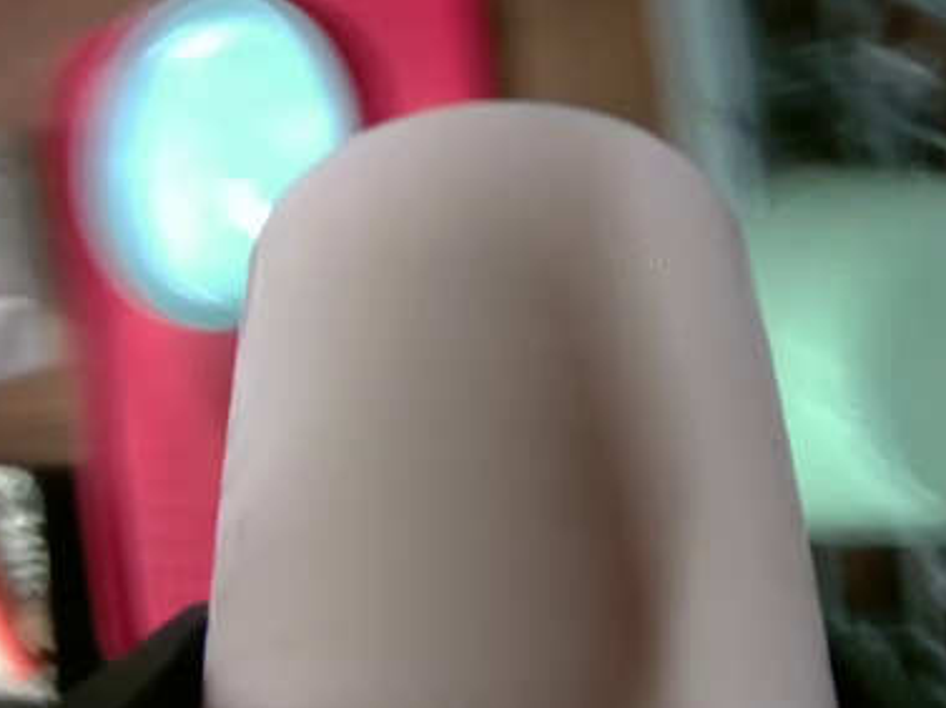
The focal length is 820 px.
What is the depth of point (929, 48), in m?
0.298
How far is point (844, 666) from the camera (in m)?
0.077
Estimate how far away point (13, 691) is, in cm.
57.2
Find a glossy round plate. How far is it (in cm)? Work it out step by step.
Location: (227, 109)
Edges: (118, 280), (290, 2)
Size in the image = √((290 - 118)² + (280 - 2)²) = 327 px
Actual size ≈ 18.8 cm
Distance from the camera = focal length · actual size / size in the image = 820 · 18.8 / 327 = 47.1 cm
